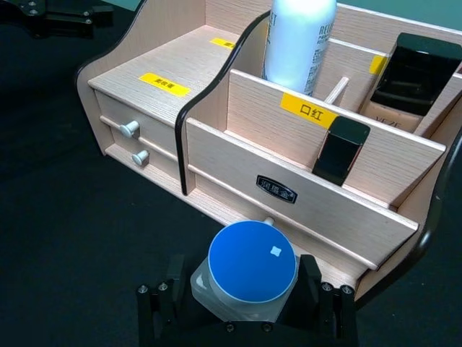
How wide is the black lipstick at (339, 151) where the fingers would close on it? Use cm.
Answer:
1.9cm
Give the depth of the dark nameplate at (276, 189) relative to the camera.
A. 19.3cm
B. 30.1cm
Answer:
A
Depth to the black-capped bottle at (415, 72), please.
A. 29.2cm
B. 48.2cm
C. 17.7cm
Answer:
C
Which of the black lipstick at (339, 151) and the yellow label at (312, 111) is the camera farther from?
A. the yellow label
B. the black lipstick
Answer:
A
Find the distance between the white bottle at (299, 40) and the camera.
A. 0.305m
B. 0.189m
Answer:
B
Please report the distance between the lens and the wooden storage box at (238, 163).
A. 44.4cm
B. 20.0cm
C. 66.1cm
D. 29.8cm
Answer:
B
